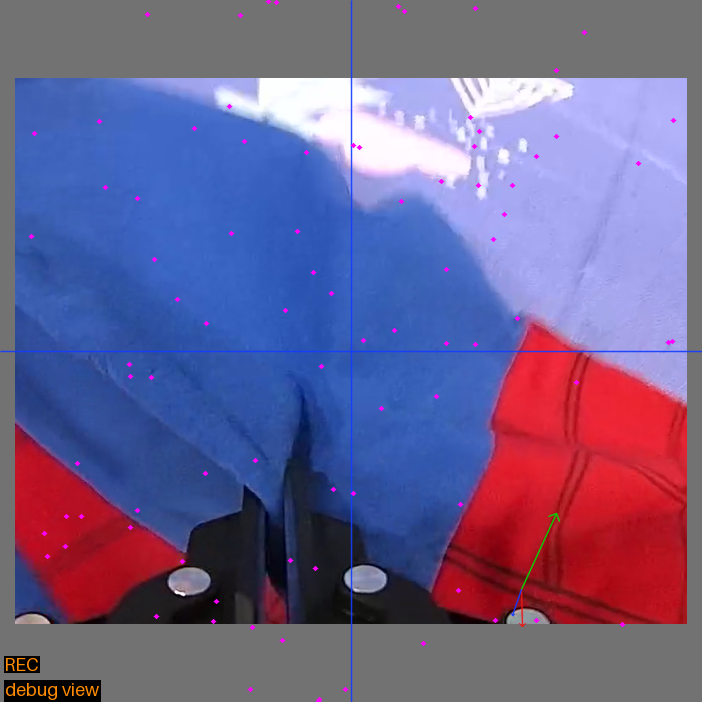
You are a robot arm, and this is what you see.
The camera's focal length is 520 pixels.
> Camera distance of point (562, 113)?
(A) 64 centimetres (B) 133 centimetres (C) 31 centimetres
C
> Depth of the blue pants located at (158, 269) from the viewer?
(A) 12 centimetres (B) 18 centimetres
B
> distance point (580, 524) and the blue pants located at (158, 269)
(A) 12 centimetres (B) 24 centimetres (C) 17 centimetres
C
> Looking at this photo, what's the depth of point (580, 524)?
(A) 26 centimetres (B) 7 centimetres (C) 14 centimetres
C
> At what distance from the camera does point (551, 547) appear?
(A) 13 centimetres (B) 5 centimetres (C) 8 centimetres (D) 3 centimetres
A
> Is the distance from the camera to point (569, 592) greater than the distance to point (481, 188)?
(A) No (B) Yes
A
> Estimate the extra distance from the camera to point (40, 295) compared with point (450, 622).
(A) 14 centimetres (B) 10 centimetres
B
